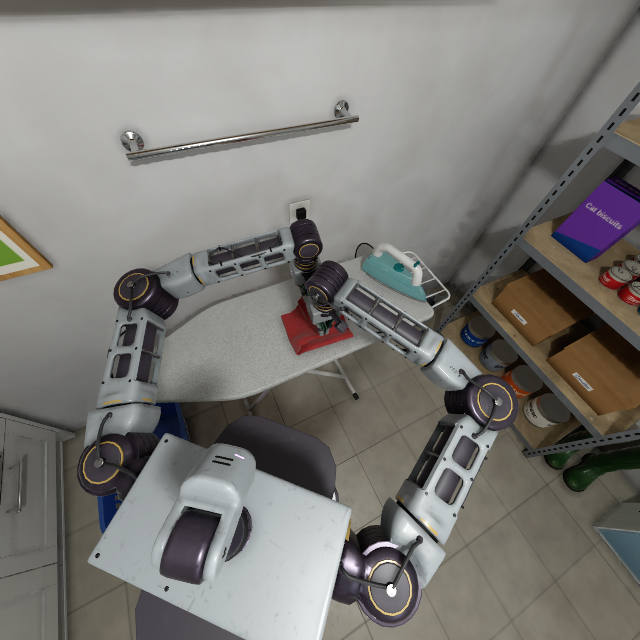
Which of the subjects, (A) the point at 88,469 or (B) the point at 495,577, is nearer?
(A) the point at 88,469

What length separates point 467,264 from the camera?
210.5 cm

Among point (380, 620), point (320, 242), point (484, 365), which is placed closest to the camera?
point (380, 620)

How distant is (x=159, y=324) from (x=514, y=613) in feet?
6.380

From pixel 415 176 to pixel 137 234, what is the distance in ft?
3.543

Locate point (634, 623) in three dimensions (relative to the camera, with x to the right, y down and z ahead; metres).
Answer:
(1.449, 1.398, 1.299)

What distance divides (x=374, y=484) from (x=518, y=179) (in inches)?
73.60

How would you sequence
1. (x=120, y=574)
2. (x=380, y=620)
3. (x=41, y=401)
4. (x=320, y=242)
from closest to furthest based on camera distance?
(x=120, y=574)
(x=380, y=620)
(x=320, y=242)
(x=41, y=401)

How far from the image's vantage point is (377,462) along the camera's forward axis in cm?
158.8

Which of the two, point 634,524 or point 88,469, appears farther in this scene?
point 634,524

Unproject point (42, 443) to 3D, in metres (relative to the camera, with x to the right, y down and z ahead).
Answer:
(-1.317, 0.586, 1.337)

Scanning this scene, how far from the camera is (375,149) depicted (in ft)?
3.292

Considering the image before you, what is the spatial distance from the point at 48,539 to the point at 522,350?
2.303 metres

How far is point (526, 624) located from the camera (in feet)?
4.181

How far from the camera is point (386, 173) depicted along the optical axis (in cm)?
111.4

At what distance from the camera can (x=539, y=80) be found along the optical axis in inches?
42.85

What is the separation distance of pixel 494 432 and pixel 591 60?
5.180 feet

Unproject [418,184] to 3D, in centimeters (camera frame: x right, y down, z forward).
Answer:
(43.6, -60.0, 124.7)

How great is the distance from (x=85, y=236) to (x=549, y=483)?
240.5 centimetres

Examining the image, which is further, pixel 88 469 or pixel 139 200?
pixel 139 200

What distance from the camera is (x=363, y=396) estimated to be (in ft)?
5.850

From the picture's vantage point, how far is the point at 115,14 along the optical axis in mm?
520

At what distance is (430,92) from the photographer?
3.033 feet
